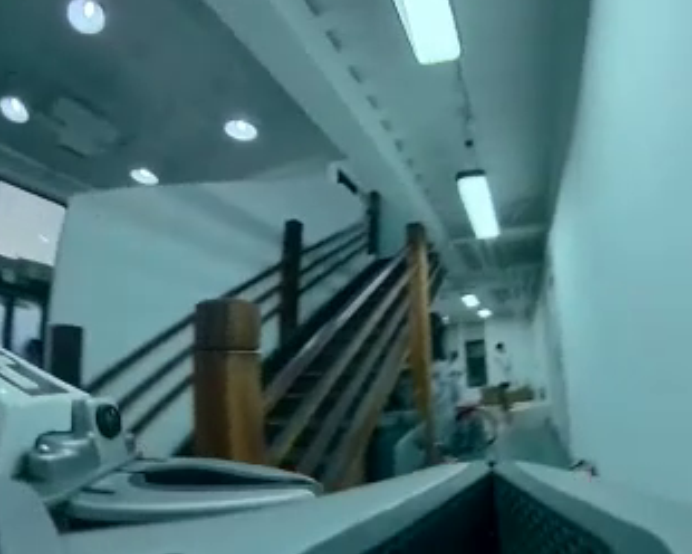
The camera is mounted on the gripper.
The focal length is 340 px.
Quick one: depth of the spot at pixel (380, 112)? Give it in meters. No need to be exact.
2.04 meters

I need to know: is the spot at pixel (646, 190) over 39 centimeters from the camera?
Yes

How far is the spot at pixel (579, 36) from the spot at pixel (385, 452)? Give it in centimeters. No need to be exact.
247 centimeters

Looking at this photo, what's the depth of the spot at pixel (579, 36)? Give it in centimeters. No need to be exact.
95 centimeters

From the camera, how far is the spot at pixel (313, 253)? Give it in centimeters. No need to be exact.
435 centimeters

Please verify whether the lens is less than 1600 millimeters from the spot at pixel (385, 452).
No

